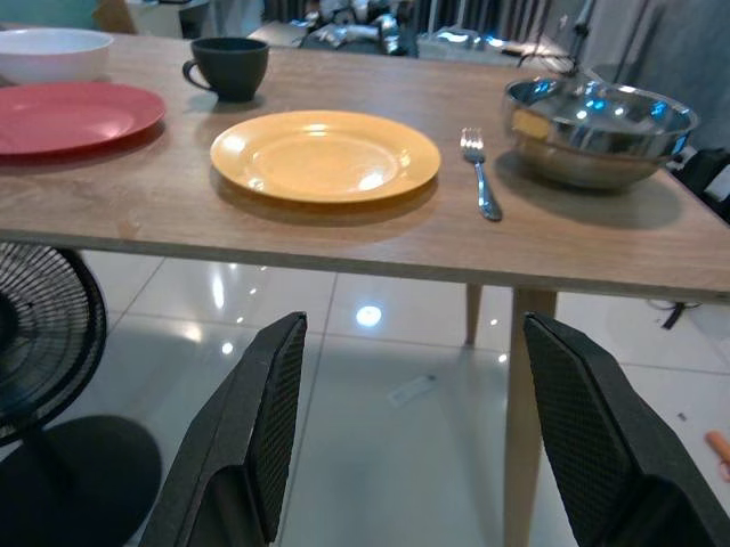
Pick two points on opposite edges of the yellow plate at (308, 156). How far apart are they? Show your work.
True span ≈ 20.1 cm
Opposite edges: (211, 156), (439, 156)
Span in pixels = 439 - 211 = 228 px
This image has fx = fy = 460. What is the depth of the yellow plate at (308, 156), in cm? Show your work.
Distance from the camera = focal length * true span / span in pixels = 460 * 20.1 / 228 = 40.6 cm
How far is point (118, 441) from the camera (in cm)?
89.6
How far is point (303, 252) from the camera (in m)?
0.320
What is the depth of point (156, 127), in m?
0.487
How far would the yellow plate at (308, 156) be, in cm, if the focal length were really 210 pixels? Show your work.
Distance from the camera = focal length * true span / span in pixels = 210 * 20.1 / 228 = 18.5 cm
